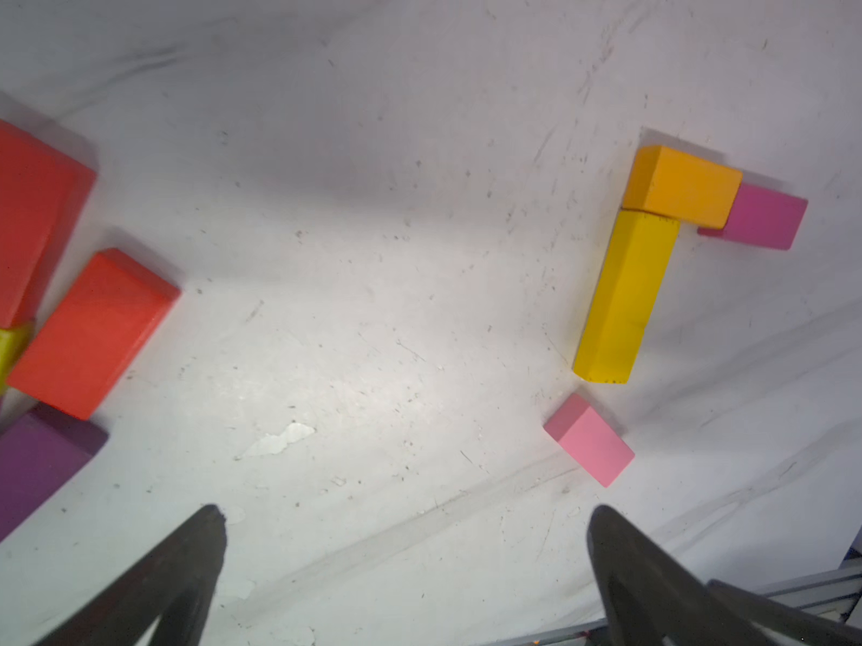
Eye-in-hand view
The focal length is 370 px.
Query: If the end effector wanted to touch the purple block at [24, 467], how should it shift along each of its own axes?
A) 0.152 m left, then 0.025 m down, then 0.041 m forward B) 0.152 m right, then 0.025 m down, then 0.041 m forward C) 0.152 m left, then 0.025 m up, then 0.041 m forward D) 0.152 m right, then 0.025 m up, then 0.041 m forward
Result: A
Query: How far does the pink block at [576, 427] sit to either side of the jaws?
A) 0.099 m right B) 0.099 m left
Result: A
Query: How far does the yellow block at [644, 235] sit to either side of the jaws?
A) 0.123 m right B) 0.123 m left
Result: A
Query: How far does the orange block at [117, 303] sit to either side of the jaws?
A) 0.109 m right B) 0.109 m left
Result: B
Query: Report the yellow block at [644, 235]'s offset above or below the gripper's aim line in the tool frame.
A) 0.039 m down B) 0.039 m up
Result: B
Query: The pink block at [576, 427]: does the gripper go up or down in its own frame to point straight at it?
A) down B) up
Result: A
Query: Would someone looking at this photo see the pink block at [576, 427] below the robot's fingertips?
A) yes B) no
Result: B
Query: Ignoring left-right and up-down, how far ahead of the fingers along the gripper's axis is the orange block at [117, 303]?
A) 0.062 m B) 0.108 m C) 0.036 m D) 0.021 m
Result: A
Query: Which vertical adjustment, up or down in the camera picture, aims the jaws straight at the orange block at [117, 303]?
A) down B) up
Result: B
